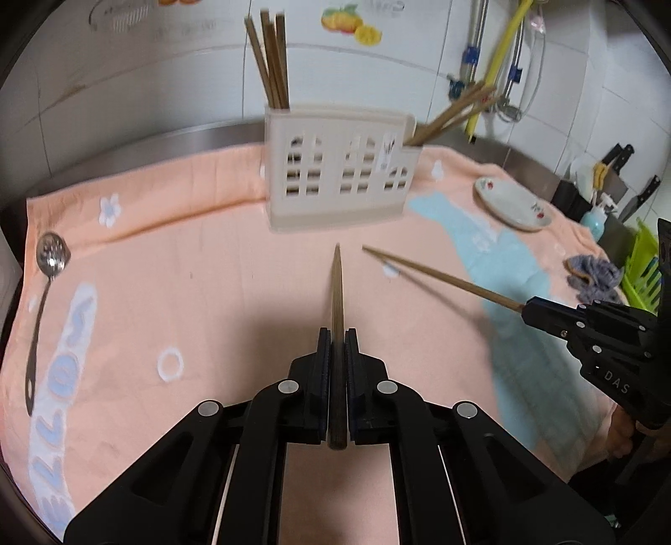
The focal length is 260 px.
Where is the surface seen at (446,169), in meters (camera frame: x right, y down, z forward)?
(0.220, -0.206, 0.460)

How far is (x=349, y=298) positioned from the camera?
0.239m

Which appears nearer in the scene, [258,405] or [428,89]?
[258,405]

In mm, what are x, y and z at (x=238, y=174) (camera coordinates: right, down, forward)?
(-129, -127, 304)

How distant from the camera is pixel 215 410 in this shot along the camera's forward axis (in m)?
0.065

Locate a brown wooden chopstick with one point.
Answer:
[336, 285]

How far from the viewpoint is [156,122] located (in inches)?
9.30

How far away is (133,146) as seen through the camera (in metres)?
0.222

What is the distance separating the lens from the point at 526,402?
169 mm

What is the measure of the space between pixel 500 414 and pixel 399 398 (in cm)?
17.0

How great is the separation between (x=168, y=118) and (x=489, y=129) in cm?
64.7

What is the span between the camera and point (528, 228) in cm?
38.2

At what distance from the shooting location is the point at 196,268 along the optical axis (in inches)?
9.45

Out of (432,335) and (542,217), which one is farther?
(542,217)

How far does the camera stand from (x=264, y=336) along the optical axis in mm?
199

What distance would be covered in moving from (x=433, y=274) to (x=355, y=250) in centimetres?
9.1

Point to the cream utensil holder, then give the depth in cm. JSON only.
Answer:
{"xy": [340, 185], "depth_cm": 28.1}

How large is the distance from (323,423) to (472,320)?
21.8 centimetres

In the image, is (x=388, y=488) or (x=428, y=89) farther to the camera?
(x=428, y=89)

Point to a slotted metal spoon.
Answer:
(46, 285)
